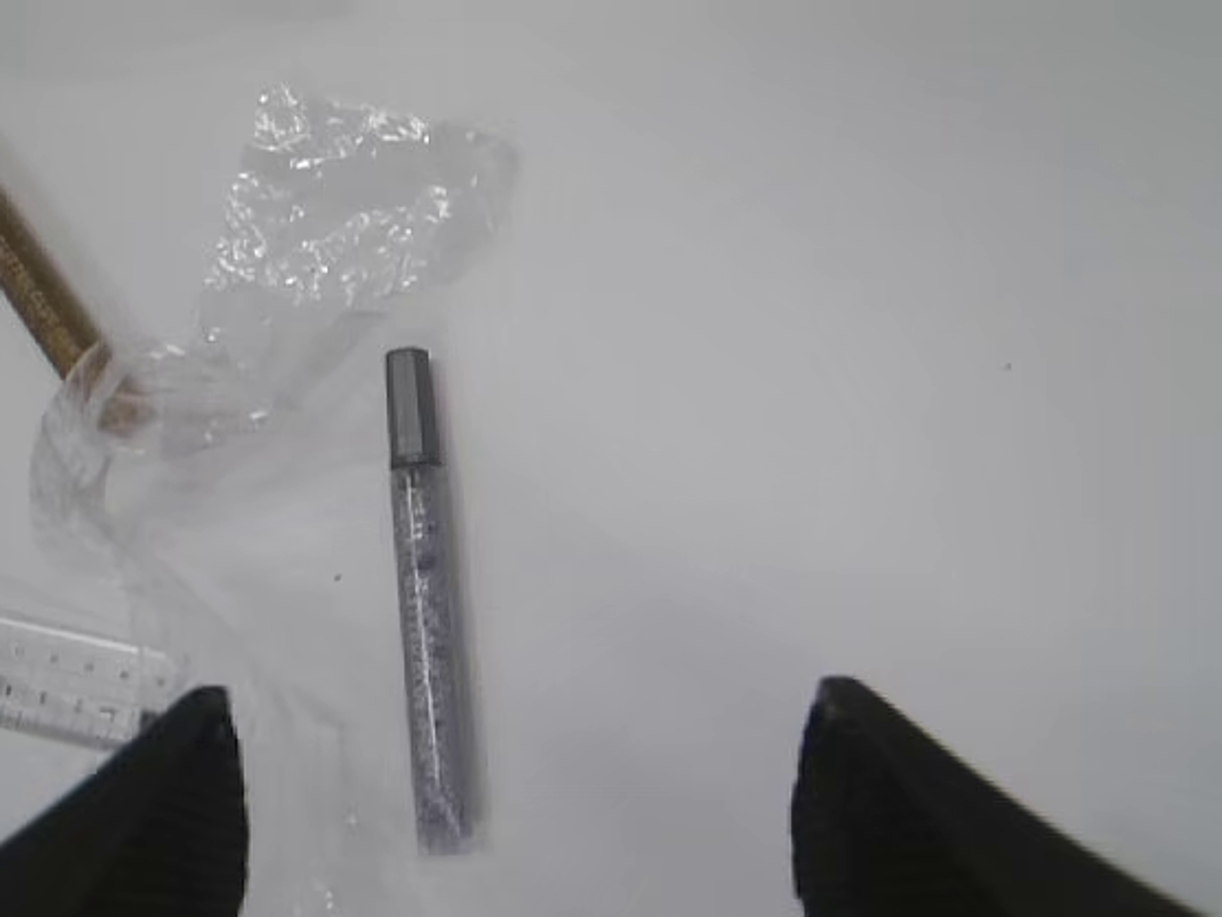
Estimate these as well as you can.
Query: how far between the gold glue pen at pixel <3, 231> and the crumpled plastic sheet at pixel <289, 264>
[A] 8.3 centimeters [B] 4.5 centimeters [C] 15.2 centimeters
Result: A
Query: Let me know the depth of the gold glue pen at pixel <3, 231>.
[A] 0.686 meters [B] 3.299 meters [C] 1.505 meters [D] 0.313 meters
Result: D
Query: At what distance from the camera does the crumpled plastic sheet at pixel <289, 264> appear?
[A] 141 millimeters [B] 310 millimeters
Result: B
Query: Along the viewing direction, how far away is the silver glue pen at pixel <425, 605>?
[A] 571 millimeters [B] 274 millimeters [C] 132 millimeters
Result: B
